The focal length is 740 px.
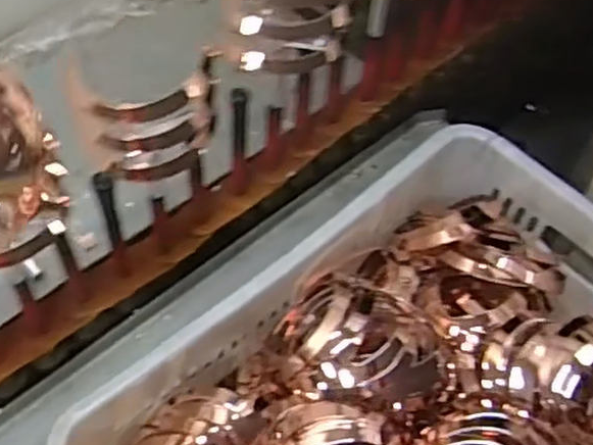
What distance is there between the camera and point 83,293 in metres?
0.71

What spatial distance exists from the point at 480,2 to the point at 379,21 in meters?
0.21

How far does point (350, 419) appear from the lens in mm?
615

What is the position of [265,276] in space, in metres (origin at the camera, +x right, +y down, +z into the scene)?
(-0.028, 0.049, 0.641)

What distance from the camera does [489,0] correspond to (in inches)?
38.34

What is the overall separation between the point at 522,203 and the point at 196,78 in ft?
1.24

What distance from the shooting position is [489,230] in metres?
0.73

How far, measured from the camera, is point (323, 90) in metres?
0.87

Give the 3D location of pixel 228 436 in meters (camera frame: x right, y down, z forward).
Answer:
(-0.058, 0.181, 0.600)

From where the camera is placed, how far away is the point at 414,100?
3.333 feet

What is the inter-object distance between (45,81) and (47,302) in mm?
381

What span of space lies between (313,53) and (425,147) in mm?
150

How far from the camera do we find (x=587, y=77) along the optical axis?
129.4cm

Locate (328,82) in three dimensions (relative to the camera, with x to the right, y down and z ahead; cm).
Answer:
(3.3, -15.2, 86.7)

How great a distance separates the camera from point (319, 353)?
600 mm

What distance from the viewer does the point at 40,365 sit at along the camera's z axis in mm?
722
